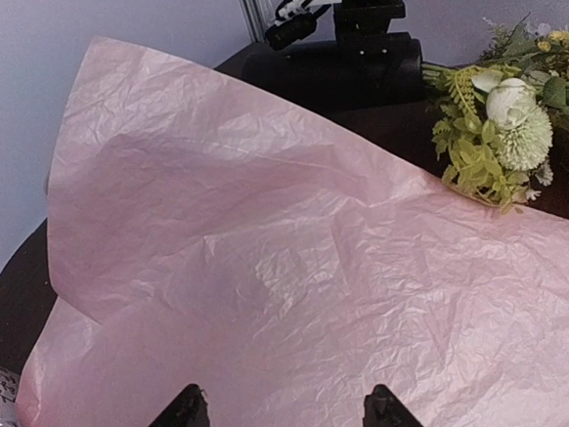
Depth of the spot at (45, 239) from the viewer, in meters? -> 0.408
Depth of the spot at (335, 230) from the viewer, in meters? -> 0.285
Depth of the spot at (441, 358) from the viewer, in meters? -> 0.204
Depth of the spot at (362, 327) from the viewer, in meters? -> 0.234
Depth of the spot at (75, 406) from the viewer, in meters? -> 0.234
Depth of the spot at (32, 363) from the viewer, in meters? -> 0.250
